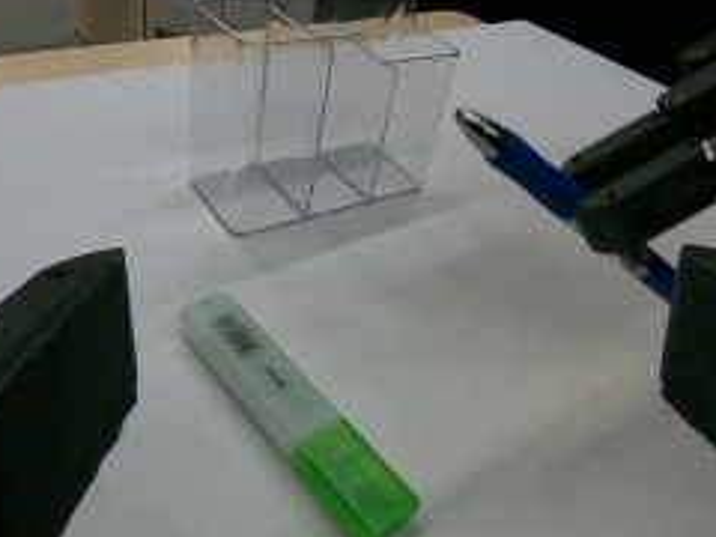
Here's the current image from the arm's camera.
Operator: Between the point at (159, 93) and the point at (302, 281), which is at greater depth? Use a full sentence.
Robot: Comparing the point at (302, 281) and the point at (159, 93), the more distant object is the point at (159, 93).
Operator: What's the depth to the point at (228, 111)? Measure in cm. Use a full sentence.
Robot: The depth of the point at (228, 111) is 29.5 cm.
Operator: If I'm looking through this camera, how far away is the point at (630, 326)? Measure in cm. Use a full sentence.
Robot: The depth of the point at (630, 326) is 32.1 cm.
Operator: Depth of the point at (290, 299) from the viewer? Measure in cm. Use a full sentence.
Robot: The range from the camera to the point at (290, 299) is 29.6 cm.
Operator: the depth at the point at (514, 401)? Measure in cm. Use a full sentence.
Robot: From where the picture was taken, the point at (514, 401) is about 27.1 cm away.
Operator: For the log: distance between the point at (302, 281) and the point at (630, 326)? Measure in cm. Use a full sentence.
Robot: The actual distance between the point at (302, 281) and the point at (630, 326) is close to 16.2 cm.
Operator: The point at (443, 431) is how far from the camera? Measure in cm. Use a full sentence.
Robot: As far as I can tell, the point at (443, 431) is 25.4 cm from the camera.
